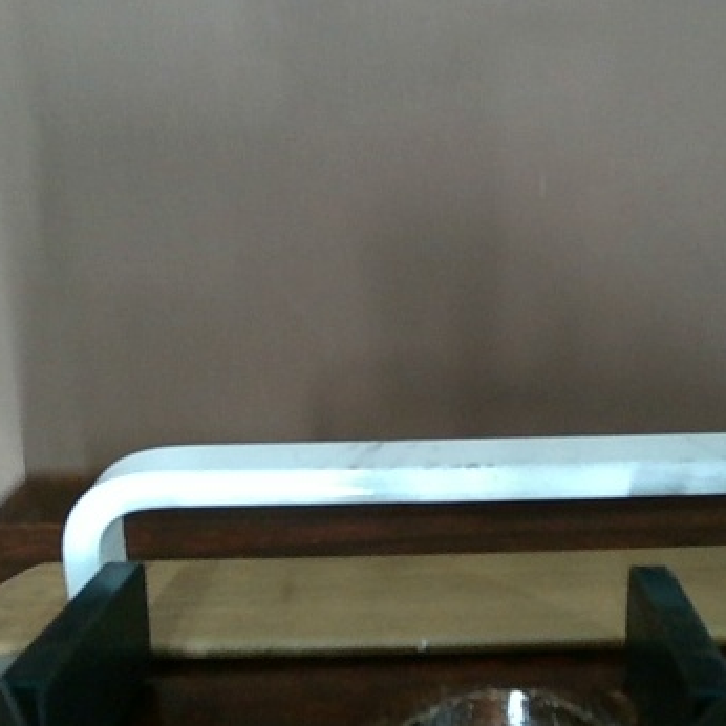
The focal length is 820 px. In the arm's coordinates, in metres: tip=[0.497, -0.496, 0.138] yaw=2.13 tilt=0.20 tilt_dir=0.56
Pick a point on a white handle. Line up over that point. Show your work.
White handle: at (494, 471)
Spot straight below the gripper: (408, 355)
Error right in the picture ≈ 0.022 m
Error up in the picture ≈ 0.029 m, ignoring height (the point only appears below the landing spot because of the viewpoint)
Picture right, in the arm's axes = (cos(yaw), sin(yaw)) = (cos(2.13), sin(2.13)) = (-0.531, 0.848)
Picture up, in the arm's axes = (-sin(yaw), cos(yaw)) = (-0.848, -0.531)
Move = error right × picture right + error up × picture up = 0.022 × (-0.531, 0.848) + 0.029 × (-0.848, -0.531) = (-0.036, 0.003) m
Goal = tip + move = (0.497, -0.496) + (-0.036, 0.003) = (0.461, -0.493) m
Length of the move = √((-0.036)² + 0.003²) = 0.036 m
Lined up before the move (within 0.02 m)? 0.036 ≥ 0.02, so no
